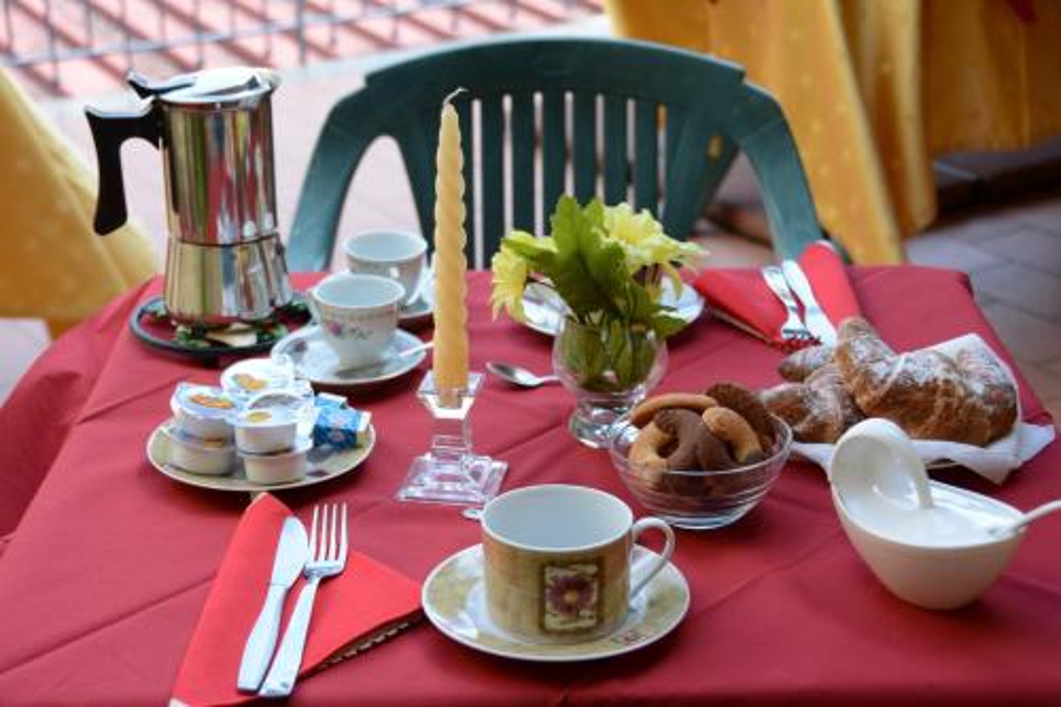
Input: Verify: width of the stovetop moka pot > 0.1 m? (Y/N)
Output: Y
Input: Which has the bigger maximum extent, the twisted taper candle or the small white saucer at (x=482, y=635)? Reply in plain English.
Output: The twisted taper candle.
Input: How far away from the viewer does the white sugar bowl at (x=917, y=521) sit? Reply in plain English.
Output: The white sugar bowl at (x=917, y=521) sits about 1.61 m away.
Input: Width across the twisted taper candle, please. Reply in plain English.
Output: I'd put it at 0.02 m.
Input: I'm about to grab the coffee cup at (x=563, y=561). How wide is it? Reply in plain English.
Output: roughly 0.09 m
